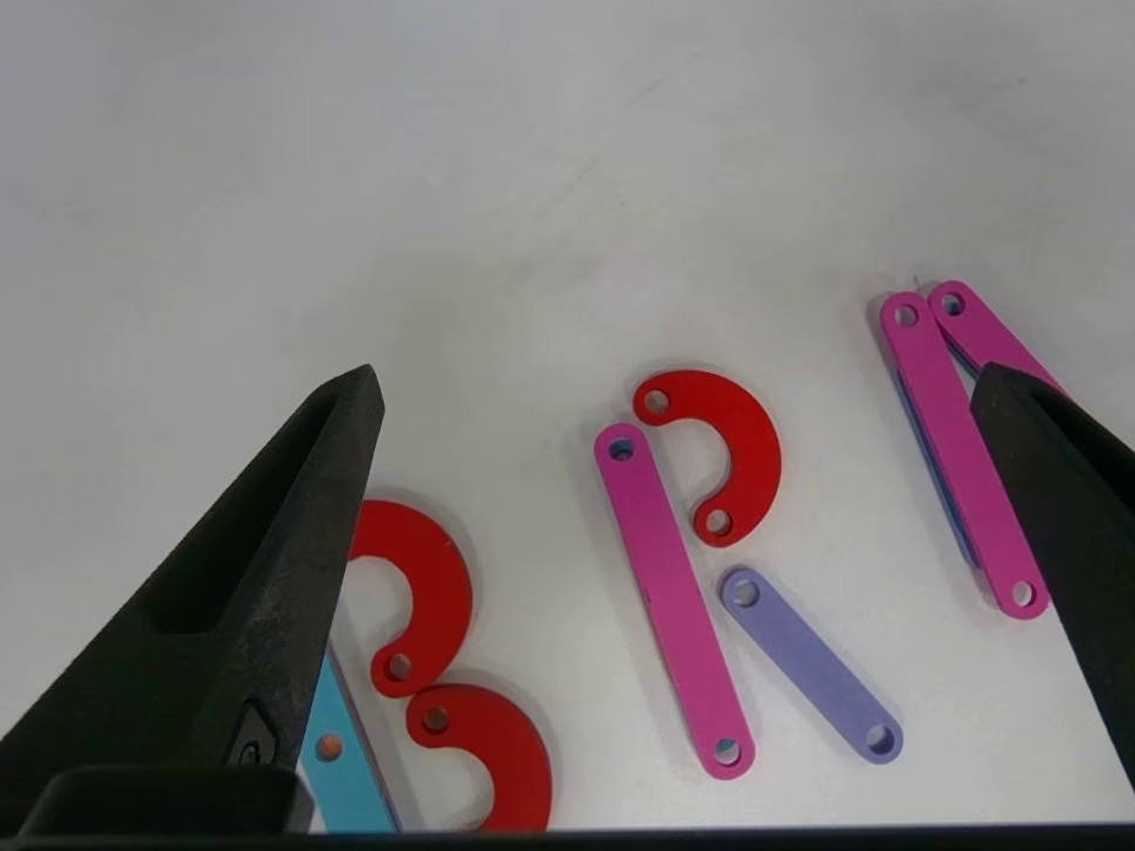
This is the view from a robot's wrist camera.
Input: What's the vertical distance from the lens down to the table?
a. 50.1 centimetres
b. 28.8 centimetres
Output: b
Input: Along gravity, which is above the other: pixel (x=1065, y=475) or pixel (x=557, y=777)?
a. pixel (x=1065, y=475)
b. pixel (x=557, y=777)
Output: a
